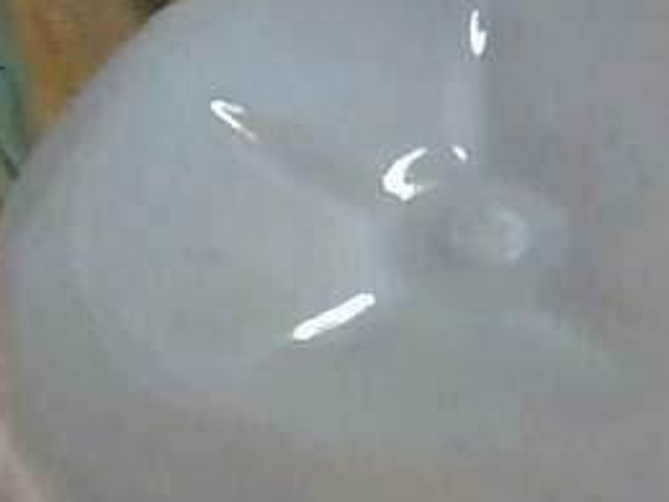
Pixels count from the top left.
Need depth of the spot at pixel (358, 312) from the camera. Measure in cm. Digits only.

6.6

Estimate the distance between the camera and the spot at pixel (461, 366). Measure in cm. Digits only.

6.1

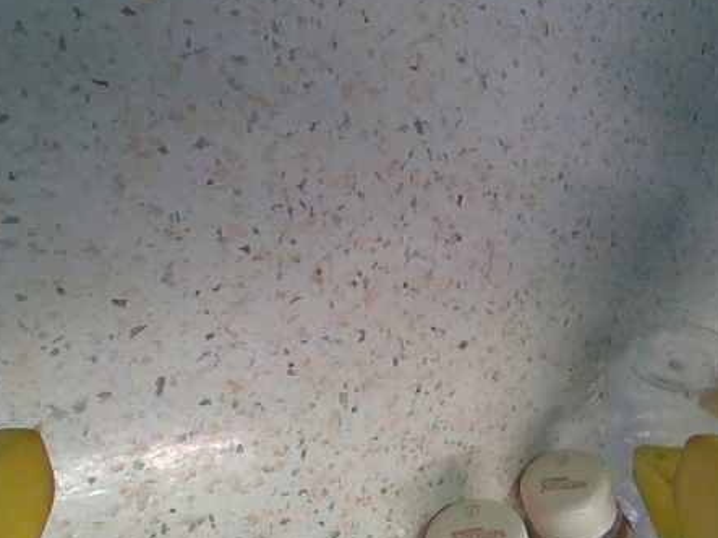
Need depth of the spot at pixel (465, 522) from the camera. Measure in cm. Digits only.

20.4

Estimate the distance between the camera and the spot at pixel (514, 89). Measure in cm. Digits only.

20.2

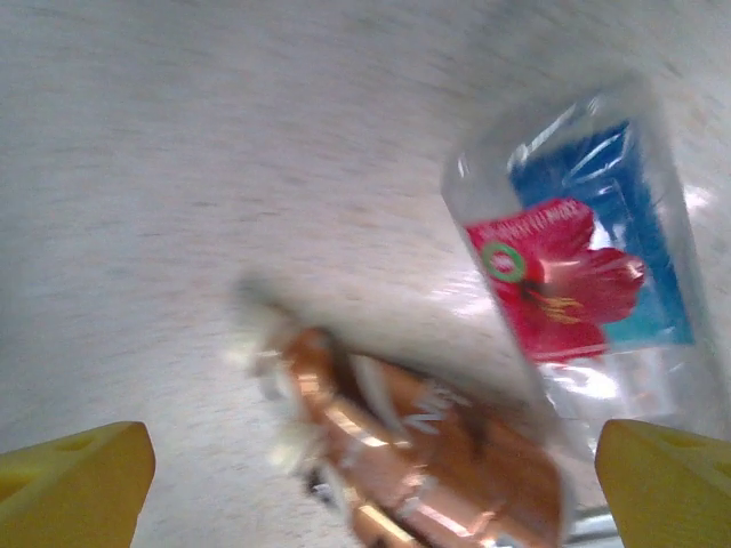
Need depth of the spot at pixel (9, 255) from the camera. Measure in cm. Digits only.

26.6

Estimate the distance between the camera and the spot at pixel (396, 131). Measure in cm. Digits only.

16.5

